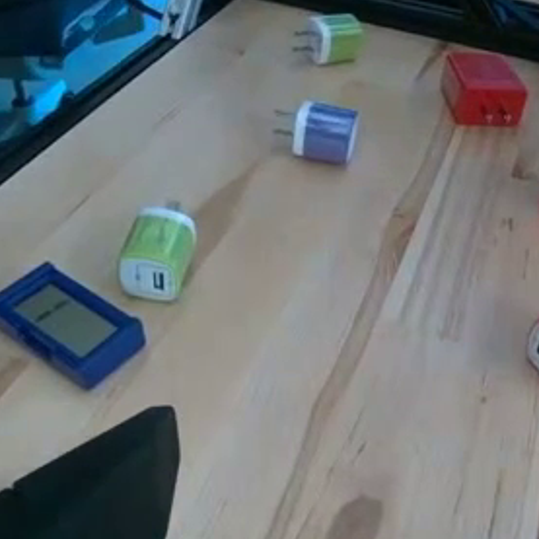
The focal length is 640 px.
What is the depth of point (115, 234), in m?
0.337
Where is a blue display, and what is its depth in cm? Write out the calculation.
Position in the image: (49, 312)
Endpoints: (42, 356), (88, 291)
Span in the image = √((88 - 42)² + (356 - 291)²) = 80 px
Physical span ≈ 3.5 cm
Depth = focal length × physical span / span in the image = 640 × 3.5 / 80 = 28.0 cm
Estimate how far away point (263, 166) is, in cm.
39.1
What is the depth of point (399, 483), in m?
0.250
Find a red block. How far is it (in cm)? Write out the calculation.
Position in the image: (483, 86)
Endpoints: (442, 89), (526, 89)
Span in the image = 526 - 442 = 84 px
Physical span ≈ 5.9 cm
Depth = focal length × physical span / span in the image = 640 × 5.9 / 84 = 45.0 cm
